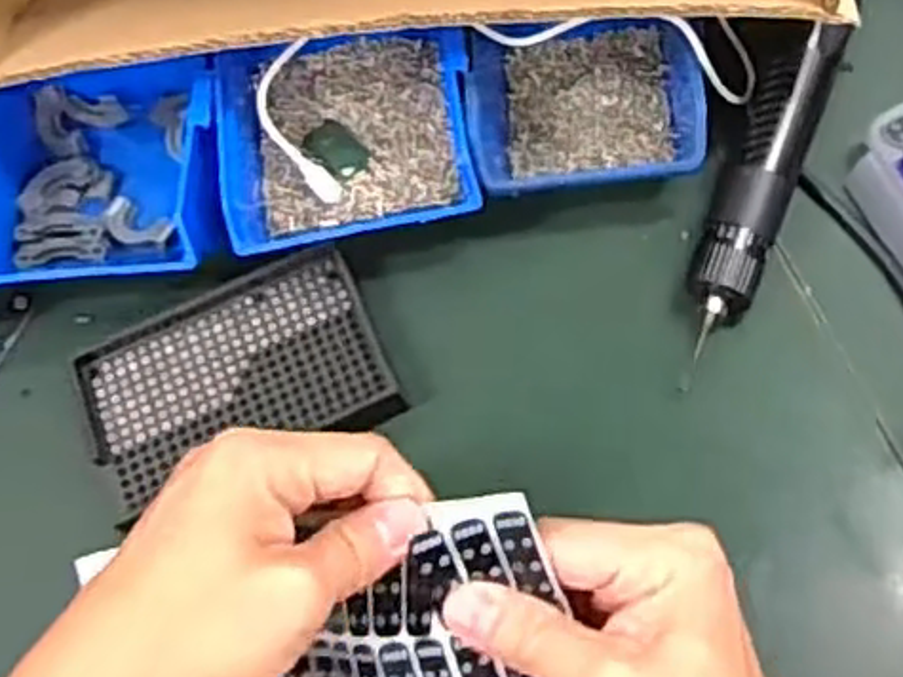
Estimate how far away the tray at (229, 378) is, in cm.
54.1
